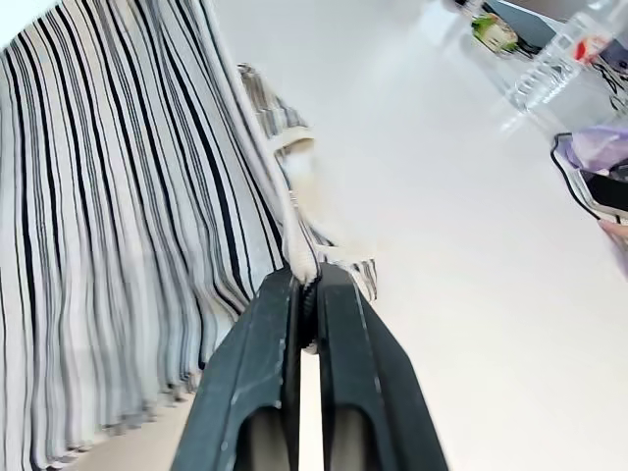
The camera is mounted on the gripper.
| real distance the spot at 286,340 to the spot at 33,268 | 18cm. |
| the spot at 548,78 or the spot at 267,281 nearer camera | The spot at 267,281. |
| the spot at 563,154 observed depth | 51cm. |
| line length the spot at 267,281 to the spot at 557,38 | 67cm. |
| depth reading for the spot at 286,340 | 6cm. |
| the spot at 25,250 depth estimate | 17cm. |
